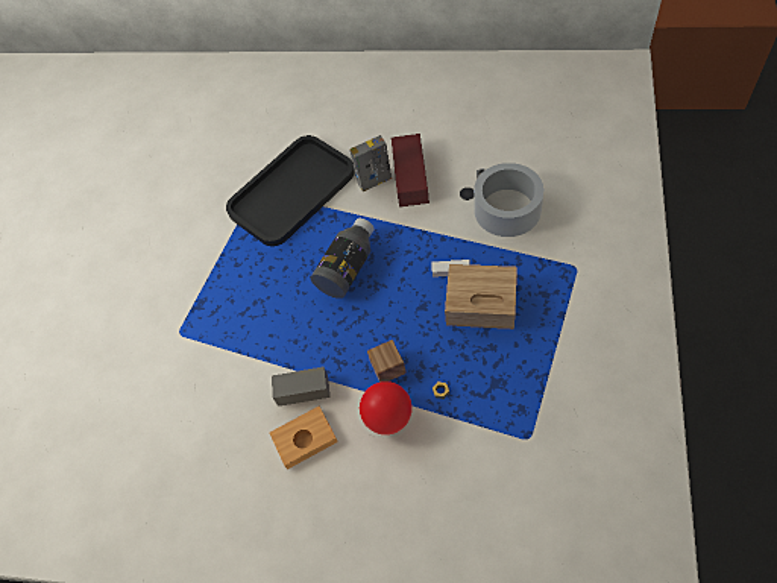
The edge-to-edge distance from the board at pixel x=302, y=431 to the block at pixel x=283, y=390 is 0.6 inches.
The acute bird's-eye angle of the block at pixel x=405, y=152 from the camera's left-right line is 85 degrees.
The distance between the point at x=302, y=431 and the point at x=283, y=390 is 2.3 inches.
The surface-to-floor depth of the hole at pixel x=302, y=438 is 0.6 inches.
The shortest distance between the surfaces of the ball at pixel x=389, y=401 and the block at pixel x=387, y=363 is 0.5 inches.
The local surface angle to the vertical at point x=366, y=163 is 0 degrees.
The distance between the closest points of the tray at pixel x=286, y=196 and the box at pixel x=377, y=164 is 0.5 inches.
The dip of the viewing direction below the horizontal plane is 59 degrees.
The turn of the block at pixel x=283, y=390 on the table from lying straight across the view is 8 degrees.
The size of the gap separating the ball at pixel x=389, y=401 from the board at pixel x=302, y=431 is 1.6 inches.
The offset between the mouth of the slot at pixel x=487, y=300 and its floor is 0.3 inches.
